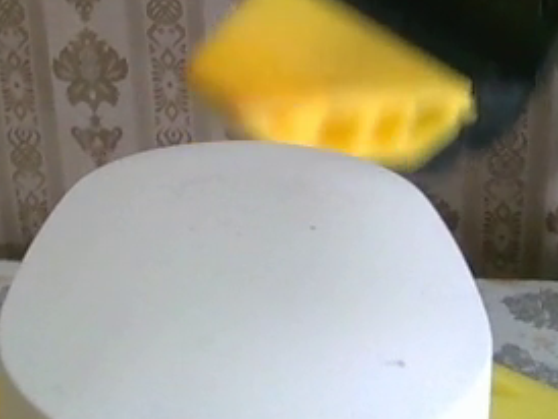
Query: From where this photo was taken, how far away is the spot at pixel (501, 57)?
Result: 183 mm.
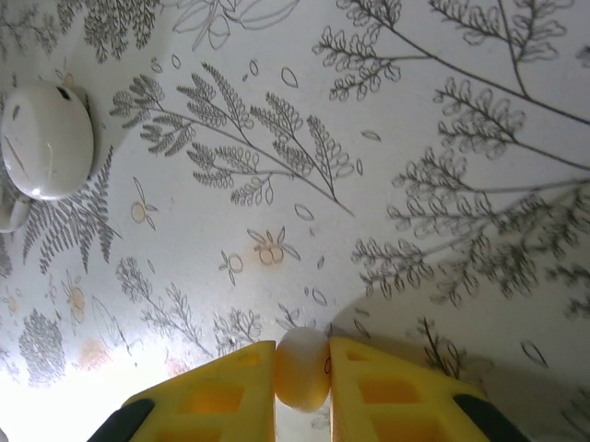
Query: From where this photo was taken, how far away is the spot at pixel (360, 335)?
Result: 94 mm.
